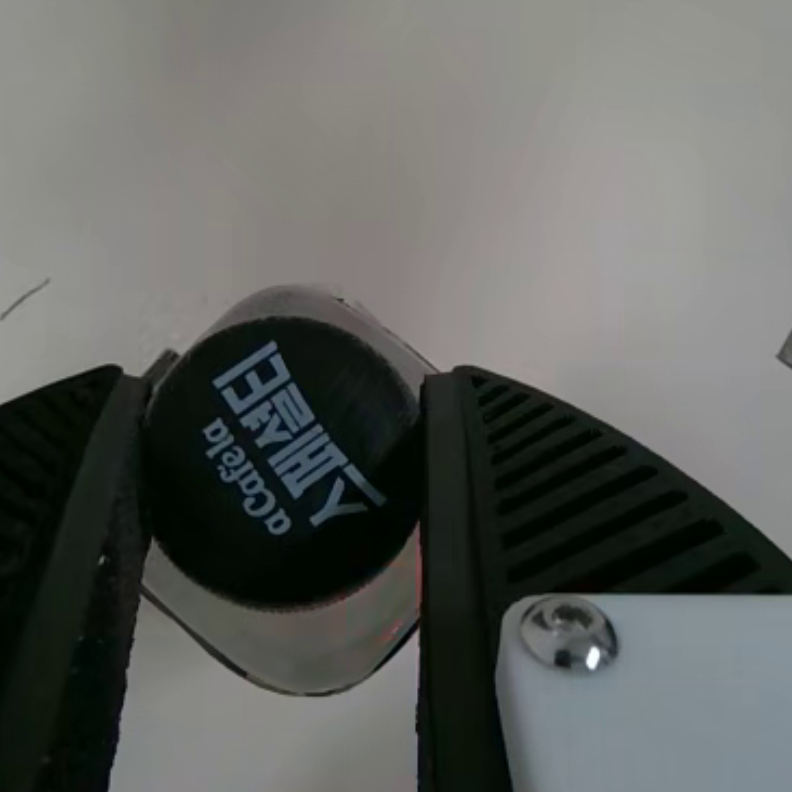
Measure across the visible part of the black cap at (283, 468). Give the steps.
Physical span ≈ 4.0 cm
Endpoints: (283, 319), (283, 606)
Span in pixels = 606 - 319 = 287 px
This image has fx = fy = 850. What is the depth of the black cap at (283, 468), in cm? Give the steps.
Depth = focal length * physical span / span in pixels = 850 * 4.0 / 287 = 11.8 cm
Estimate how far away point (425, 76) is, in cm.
35.1
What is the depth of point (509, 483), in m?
0.100
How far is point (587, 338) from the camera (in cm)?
31.2
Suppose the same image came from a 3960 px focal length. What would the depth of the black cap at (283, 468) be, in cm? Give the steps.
Depth = focal length * physical span / span in pixels = 3960 * 4.0 / 287 = 55.2 cm
